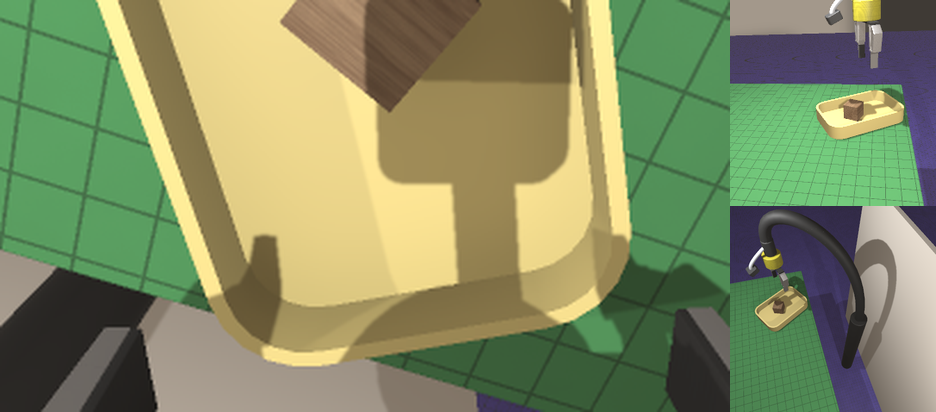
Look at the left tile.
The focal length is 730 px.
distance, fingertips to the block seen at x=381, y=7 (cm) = 13.3
